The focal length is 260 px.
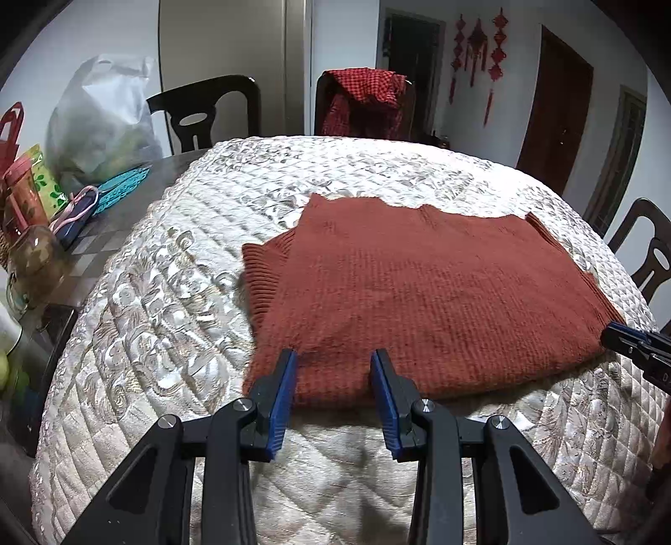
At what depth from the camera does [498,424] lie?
0.06 metres

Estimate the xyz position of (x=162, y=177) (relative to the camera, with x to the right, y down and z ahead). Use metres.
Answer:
(-0.317, -0.207, 0.376)

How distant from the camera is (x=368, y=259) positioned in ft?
0.60

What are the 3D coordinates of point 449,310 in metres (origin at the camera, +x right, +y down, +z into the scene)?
(0.075, 0.014, 0.151)

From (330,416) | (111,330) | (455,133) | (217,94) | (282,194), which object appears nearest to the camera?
(330,416)

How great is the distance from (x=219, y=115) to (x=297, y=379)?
29.51 inches

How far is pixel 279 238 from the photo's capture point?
8.17 inches

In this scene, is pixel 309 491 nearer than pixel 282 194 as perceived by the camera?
Yes

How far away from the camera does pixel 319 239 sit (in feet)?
0.66

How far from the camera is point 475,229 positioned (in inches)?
9.29

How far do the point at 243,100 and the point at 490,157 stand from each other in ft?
7.95

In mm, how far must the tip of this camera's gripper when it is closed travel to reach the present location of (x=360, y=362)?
16

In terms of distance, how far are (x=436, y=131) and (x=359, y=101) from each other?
2.80 metres

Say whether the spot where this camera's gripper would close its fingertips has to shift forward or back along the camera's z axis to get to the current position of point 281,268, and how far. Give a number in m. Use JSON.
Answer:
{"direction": "forward", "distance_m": 0.047}

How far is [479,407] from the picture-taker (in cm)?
12.8

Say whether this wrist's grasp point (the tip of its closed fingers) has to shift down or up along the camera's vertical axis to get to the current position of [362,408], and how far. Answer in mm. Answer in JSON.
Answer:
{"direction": "down", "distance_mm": 32}

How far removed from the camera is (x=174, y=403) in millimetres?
123

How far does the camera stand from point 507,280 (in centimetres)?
17.4

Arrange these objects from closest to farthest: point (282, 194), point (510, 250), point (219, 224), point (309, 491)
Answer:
1. point (309, 491)
2. point (510, 250)
3. point (219, 224)
4. point (282, 194)

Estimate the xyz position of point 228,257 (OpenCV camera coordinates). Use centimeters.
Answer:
(-9.0, -2.7, 21.3)

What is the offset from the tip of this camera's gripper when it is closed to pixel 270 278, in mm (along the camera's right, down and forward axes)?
(-40, -41, 39)

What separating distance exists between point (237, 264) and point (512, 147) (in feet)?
8.48

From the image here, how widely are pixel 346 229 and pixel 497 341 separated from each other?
0.477 ft

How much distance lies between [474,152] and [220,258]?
293.0 centimetres

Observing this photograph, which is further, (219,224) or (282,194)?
(282,194)

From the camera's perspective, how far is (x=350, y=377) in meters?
0.13

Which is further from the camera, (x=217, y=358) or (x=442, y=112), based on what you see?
(x=442, y=112)
